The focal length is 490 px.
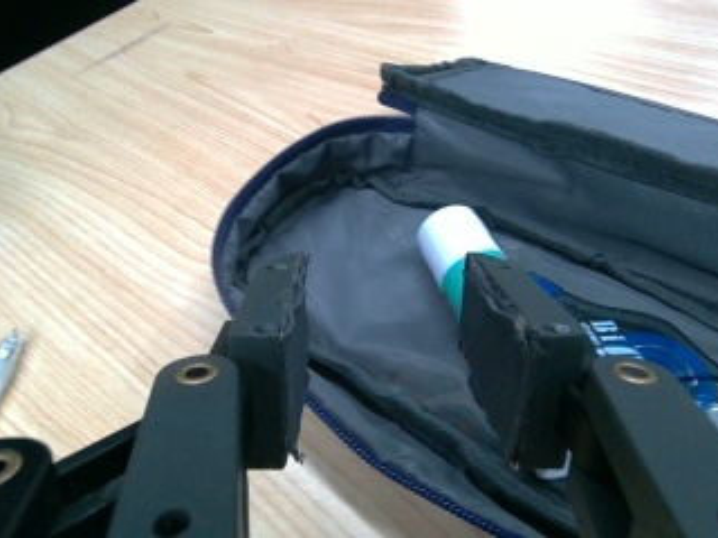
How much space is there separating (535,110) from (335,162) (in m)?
0.09

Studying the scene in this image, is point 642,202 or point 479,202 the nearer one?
point 642,202

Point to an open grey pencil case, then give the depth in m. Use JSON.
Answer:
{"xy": [600, 135], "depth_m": 0.171}

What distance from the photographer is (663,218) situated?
169 millimetres

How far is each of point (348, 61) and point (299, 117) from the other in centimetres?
6.6

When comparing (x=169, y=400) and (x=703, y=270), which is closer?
(x=169, y=400)

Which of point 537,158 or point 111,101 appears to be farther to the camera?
point 111,101

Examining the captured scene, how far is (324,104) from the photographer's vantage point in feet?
0.98

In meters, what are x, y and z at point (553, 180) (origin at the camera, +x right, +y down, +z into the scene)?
(0.075, -0.034, 0.191)

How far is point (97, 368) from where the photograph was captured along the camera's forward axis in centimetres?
19.7

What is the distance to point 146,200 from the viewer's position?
261 mm

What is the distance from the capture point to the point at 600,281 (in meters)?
0.18

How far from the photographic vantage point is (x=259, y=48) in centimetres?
35.6

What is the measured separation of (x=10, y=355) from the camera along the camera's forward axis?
19.8 centimetres

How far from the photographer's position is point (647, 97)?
0.869 ft

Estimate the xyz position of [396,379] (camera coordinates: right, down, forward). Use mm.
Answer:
(12, 36, 160)

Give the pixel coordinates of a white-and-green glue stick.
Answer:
(456, 252)

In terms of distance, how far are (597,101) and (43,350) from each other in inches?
10.68

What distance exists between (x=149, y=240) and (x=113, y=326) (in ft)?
0.16
